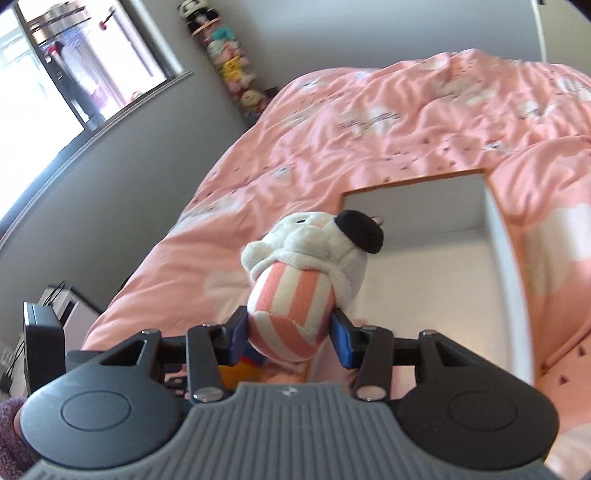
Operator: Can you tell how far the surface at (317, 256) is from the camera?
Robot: roughly 0.145 m
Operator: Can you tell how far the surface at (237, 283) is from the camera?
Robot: roughly 0.469 m
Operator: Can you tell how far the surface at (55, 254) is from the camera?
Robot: roughly 1.037 m
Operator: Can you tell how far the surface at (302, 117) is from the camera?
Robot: roughly 0.890 m
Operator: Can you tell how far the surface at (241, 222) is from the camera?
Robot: roughly 0.535 m
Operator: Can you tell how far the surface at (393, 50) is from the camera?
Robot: roughly 1.533 m
